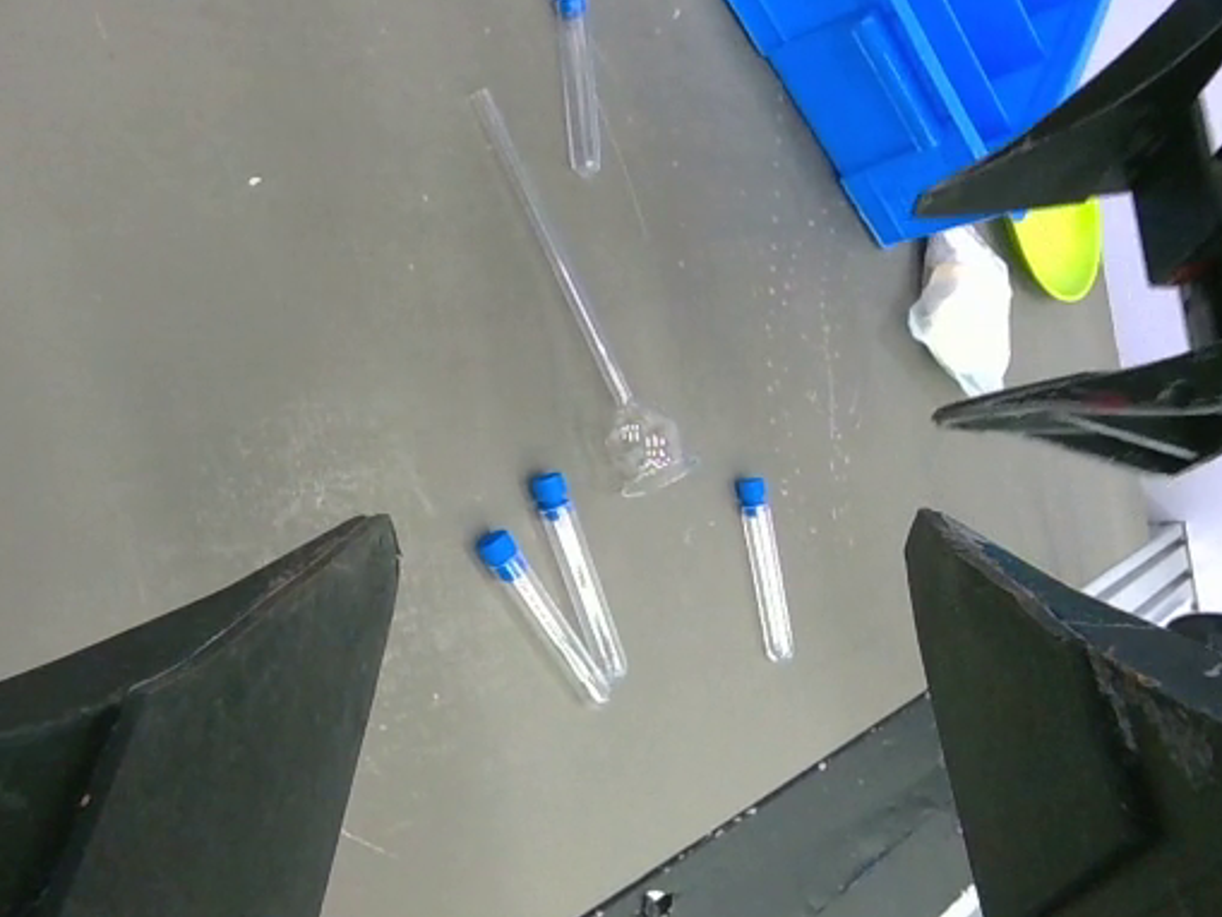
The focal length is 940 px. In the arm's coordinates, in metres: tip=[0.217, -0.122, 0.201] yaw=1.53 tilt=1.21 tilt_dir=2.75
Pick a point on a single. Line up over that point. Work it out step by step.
Single: at (759, 565)
Spot straight below the gripper: (243, 573)
Gap right in the image ~ 0.239 m
Gap up in the image ~ 0.010 m
Image right, in the arm's axes = (cos(yaw), sin(yaw)) = (cos(1.53), sin(1.53)) = (0.041, 0.999)
Image up, in the arm's axes = (-sin(yaw), cos(yaw)) = (-0.999, 0.041)
Move = gap right * image right + gap up * image up = 0.239 * (0.041, 0.999) + 0.010 * (-0.999, 0.041) = (0.000, 0.239) m
Goal = tip + move = (0.217, -0.122) + (0.000, 0.239) = (0.217, 0.117) m
Distance to move = sqrt(0.000**2 + 0.239**2) = 0.239 m
Lined up before moving (within 0.02 m)? 0.239 >= 0.02, so no
